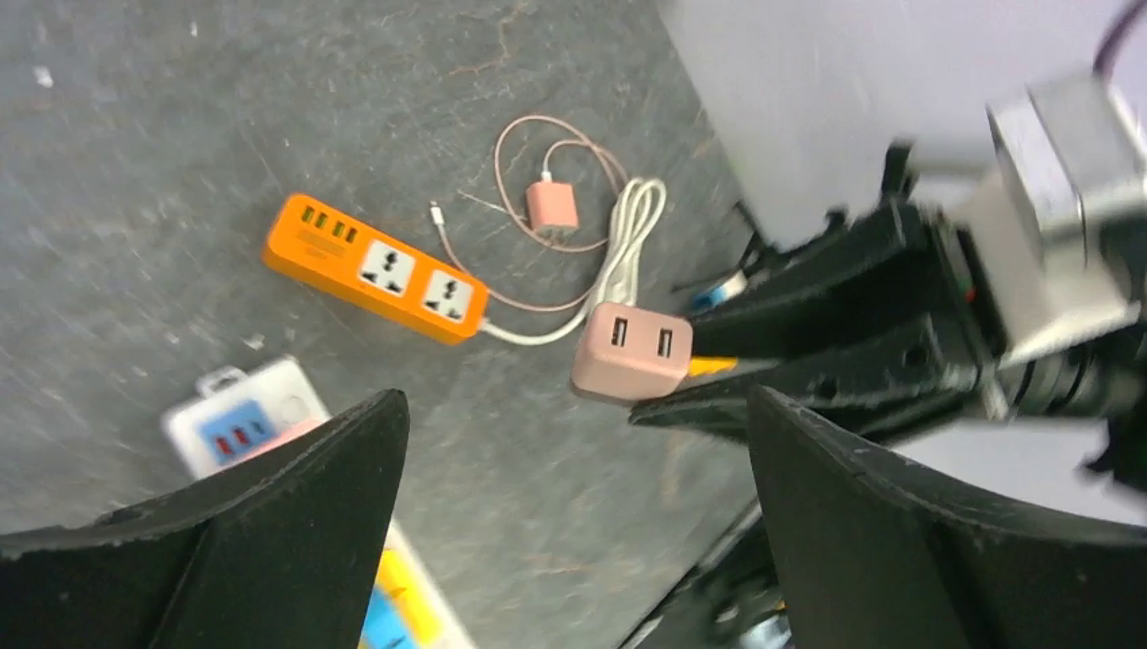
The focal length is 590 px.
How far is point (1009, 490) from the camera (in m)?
0.72
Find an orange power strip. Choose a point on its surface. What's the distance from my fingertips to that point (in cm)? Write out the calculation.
Where the fingertips would meet: pixel (575, 399), depth ~ 14.9 cm
Orange power strip: pixel (323, 249), depth ~ 40.4 cm
Ahead = object depth - fingertip depth = 40.4 - 14.9 = 25.5 cm
Right of the fingertips ~ -17.7 cm
Down from the fingertips ~ -7.2 cm
Total distance = sqrt(ahead**2 + right**2 + down**2) = sqrt(25.5**2 + (-17.7)**2 + (-7.2)**2) = 31.9 cm
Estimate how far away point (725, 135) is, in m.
0.80
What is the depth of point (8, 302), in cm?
32.6
